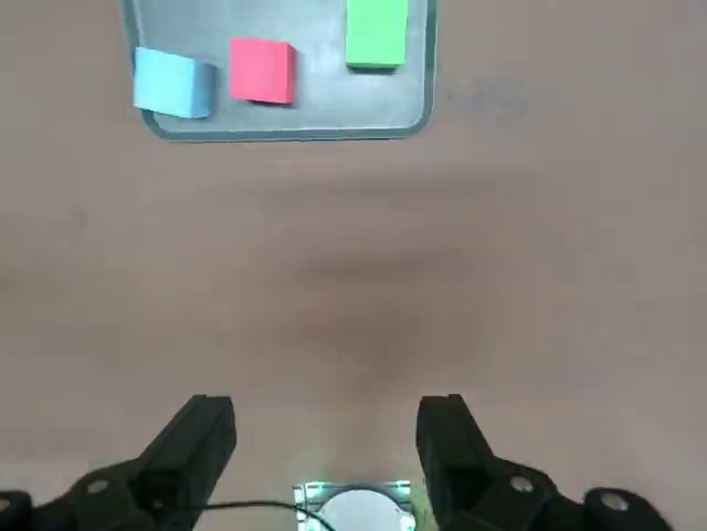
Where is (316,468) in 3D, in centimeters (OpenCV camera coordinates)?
(-6.8, 33.2, 71.2)

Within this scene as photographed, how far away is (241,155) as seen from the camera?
1.748 ft

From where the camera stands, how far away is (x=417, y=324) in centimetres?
61.5

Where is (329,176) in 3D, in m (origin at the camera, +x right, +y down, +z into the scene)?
(-0.034, -0.119, 0.542)

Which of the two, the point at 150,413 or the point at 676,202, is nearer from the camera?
the point at 676,202

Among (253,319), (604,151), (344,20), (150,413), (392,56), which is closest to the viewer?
(392,56)

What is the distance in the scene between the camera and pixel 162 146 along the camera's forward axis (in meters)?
0.529

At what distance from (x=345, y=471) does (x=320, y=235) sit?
41.2 cm

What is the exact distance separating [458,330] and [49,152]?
59.0cm

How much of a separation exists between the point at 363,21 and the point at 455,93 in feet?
0.470

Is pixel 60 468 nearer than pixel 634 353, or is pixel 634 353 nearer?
pixel 634 353

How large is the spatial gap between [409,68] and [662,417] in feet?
2.156

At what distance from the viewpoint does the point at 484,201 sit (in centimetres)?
55.3

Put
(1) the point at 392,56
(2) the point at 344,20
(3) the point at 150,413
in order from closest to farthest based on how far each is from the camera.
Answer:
(1) the point at 392,56
(2) the point at 344,20
(3) the point at 150,413

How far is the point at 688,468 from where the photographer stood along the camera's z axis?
709mm

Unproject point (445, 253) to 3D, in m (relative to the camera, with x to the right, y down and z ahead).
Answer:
(0.120, -0.022, 0.578)

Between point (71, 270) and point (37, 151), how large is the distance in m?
0.160

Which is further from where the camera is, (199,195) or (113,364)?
(113,364)

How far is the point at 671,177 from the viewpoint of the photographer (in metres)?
0.541

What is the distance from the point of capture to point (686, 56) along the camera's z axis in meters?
0.492

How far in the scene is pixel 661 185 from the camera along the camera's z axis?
0.544m

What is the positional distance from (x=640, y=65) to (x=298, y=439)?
695 millimetres

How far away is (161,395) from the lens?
661 millimetres
